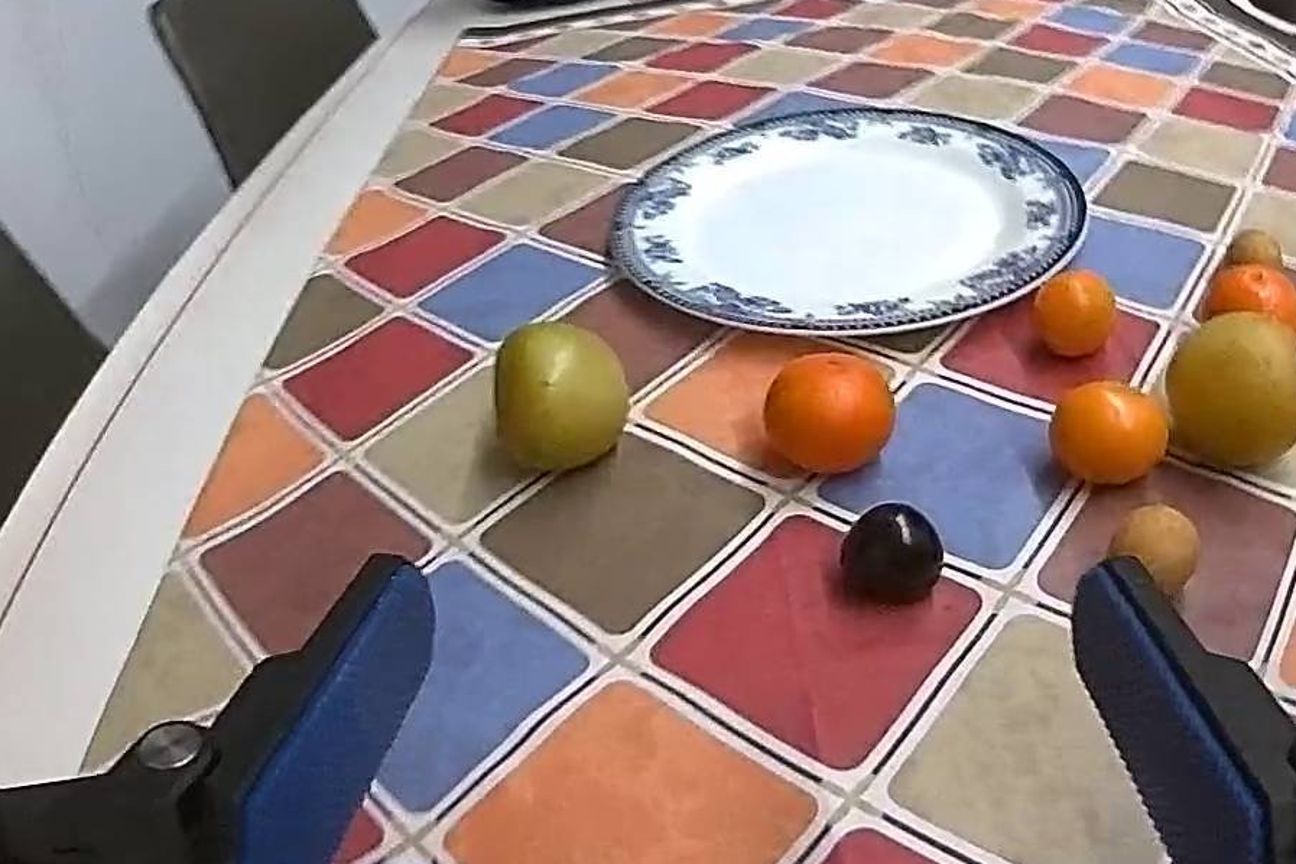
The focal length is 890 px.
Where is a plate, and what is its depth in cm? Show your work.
Position in the image: (845, 220)
Edges: (616, 220), (1085, 220)
Size in the image = 1085 - 616 = 469 px
Actual size ≈ 21.3 cm
Depth = focal length × actual size / size in the image = 890 × 21.3 / 469 = 40.4 cm
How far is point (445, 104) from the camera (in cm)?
64.7
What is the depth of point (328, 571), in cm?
25.9
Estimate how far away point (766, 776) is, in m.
0.192
